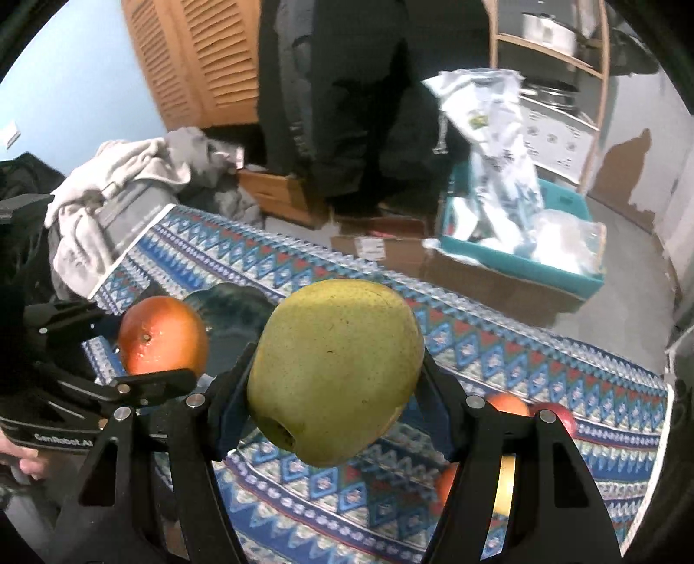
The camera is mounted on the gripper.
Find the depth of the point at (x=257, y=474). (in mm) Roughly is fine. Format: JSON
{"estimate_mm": 214}
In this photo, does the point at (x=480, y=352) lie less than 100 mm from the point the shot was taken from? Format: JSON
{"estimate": false}
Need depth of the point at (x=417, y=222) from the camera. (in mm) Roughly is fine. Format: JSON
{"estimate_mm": 722}
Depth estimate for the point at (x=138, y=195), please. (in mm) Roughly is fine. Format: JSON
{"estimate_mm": 503}
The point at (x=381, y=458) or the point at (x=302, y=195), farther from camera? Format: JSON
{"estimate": "point at (x=302, y=195)"}
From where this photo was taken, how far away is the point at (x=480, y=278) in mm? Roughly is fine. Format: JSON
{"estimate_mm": 442}
